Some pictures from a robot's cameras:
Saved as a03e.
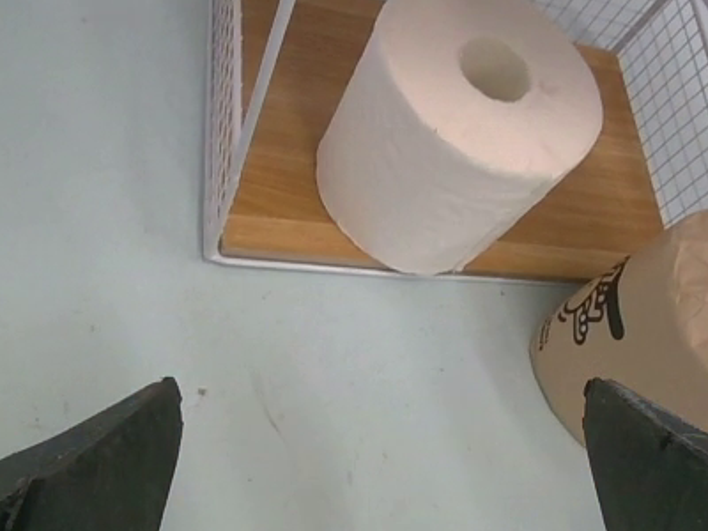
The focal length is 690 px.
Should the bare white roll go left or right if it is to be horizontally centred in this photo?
Left.
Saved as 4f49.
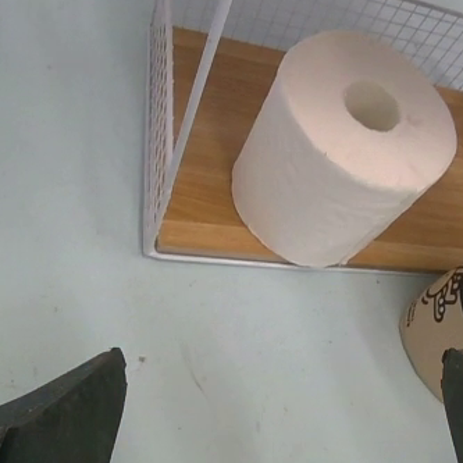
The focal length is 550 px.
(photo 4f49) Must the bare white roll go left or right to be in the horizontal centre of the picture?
Left.
